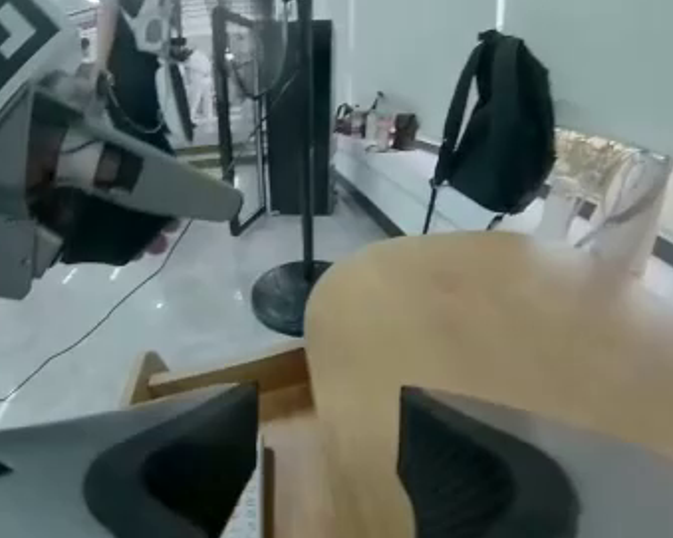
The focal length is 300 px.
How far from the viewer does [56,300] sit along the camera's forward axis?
1.02m

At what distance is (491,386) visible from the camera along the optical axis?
0.770ft

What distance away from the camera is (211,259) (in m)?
1.32

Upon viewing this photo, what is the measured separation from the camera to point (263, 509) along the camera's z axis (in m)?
0.24

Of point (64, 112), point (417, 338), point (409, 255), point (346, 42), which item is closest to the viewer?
point (64, 112)

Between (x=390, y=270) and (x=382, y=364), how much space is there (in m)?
0.16

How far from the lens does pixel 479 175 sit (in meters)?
0.80

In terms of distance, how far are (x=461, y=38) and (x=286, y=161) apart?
1.06 m

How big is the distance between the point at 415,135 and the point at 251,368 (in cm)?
153.0

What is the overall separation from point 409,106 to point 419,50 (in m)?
0.30

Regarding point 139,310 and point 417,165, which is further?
point 417,165

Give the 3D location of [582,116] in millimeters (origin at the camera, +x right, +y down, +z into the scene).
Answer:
(650, -388, 596)

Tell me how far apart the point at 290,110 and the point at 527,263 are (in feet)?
4.66

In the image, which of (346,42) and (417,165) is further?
(346,42)

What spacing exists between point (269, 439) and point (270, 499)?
6.7cm

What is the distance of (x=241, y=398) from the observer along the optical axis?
0.09 m

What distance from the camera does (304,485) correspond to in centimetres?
26.3

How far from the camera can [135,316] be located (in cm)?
97.9

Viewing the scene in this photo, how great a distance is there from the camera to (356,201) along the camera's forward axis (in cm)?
199.0

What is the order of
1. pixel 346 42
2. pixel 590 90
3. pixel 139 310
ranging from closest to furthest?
pixel 590 90 < pixel 139 310 < pixel 346 42

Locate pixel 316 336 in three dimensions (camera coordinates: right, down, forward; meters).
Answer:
(-0.019, 0.066, 0.289)

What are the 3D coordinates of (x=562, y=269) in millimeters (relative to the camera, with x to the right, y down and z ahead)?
(343, 5, 393)

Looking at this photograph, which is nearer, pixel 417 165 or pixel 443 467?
pixel 443 467
